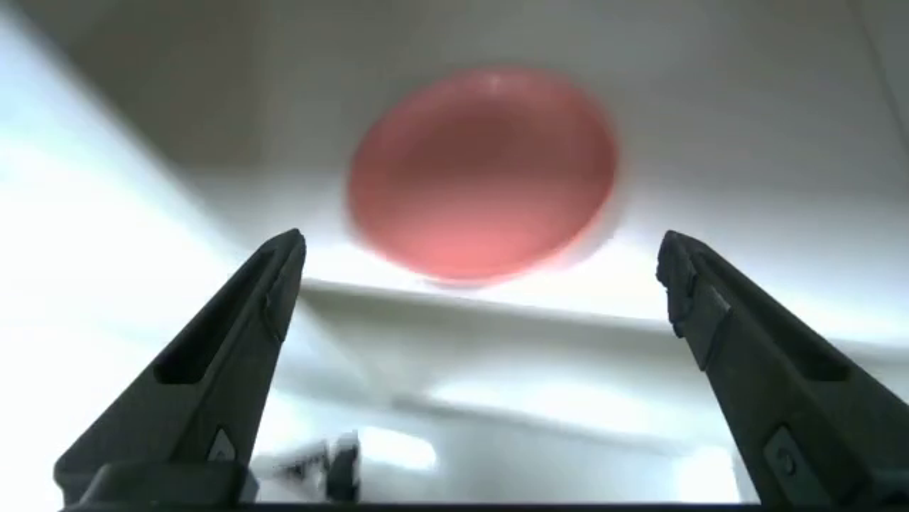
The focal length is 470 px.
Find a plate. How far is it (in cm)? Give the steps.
Location: (483, 171)
Opposite edges: (348, 177), (615, 177)
Size in the image = 615 - 348 = 267 px
Physical size ~ 16.0 cm
Distance from the camera = focal length * physical size / size in the image = 470 * 16.0 / 267 = 28.2 cm
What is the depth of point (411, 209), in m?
0.272
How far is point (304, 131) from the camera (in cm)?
33.6
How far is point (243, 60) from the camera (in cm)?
39.6
